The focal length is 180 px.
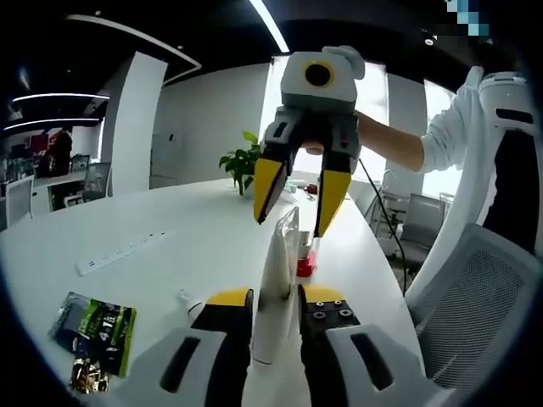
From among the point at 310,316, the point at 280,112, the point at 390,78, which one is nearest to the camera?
the point at 310,316

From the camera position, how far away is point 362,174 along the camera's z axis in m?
2.142

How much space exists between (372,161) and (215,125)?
241.0 centimetres

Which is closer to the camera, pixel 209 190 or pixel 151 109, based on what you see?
pixel 209 190

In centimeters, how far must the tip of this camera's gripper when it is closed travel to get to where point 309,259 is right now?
4.9

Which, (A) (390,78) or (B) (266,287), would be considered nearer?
(B) (266,287)

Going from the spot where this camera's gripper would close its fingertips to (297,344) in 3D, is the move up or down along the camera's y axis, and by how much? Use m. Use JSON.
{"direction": "down", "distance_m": 0.129}

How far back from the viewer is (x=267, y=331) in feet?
0.302

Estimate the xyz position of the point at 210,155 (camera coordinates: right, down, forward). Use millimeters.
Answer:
(-1033, -772, 2685)

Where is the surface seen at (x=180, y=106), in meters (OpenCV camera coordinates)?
(-1.808, -1.853, 2.708)

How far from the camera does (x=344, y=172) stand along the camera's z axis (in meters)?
0.130

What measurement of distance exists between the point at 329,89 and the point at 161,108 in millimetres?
4119

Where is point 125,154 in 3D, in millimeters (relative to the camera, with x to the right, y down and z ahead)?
(-2181, -716, 1876)

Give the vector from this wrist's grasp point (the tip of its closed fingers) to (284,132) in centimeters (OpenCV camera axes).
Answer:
(1.1, -11.5, 2.9)

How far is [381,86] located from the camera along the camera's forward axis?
71.56 inches

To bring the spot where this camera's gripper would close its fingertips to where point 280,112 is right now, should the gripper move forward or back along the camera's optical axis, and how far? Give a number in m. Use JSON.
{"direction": "forward", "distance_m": 0.046}

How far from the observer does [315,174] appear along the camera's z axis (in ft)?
7.569

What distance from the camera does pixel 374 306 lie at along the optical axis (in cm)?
24.3

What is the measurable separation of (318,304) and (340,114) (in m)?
0.168

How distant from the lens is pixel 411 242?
4.689 feet

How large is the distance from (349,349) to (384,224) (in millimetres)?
2258

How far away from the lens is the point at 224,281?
28.8 cm

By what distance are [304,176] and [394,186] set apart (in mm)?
1241

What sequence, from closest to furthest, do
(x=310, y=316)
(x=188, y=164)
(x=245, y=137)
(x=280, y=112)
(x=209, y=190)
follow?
(x=310, y=316), (x=280, y=112), (x=245, y=137), (x=209, y=190), (x=188, y=164)

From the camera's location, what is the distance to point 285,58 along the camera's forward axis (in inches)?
84.68

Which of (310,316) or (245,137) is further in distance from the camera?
(245,137)

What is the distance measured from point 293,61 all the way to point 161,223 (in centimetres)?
54.2
